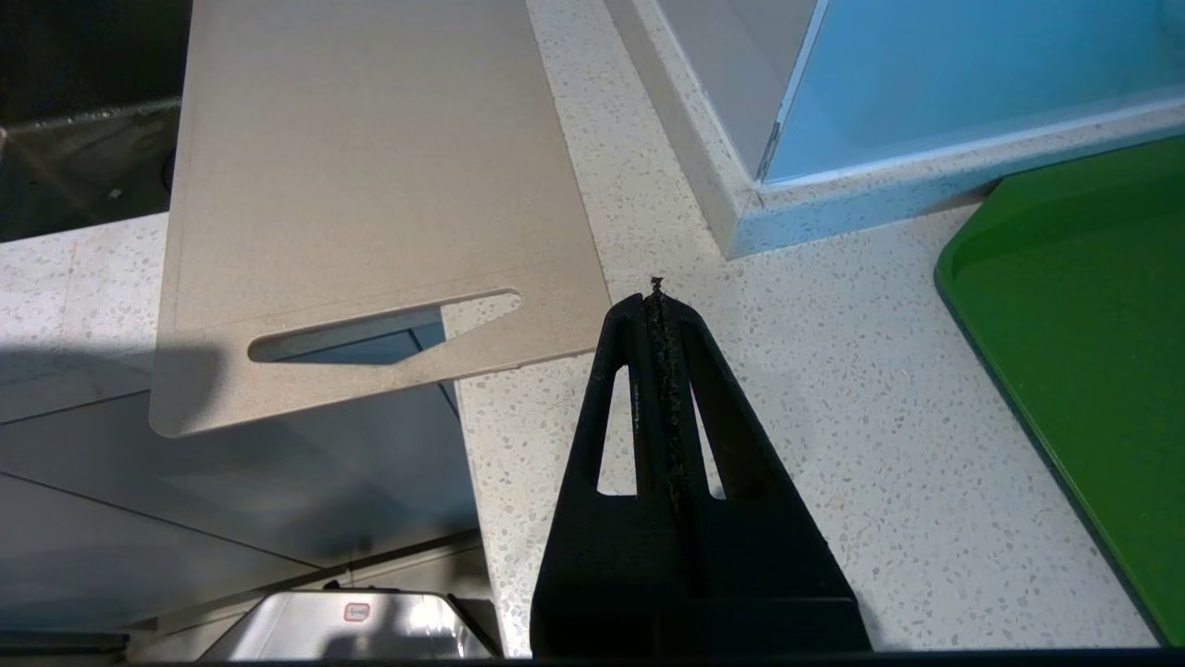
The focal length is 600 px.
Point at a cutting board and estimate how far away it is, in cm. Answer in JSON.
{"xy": [376, 193], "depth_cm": 38.4}
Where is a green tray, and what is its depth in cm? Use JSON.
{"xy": [1059, 274], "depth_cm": 34.2}
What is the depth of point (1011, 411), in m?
0.304
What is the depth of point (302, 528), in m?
0.707
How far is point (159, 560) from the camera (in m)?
0.698
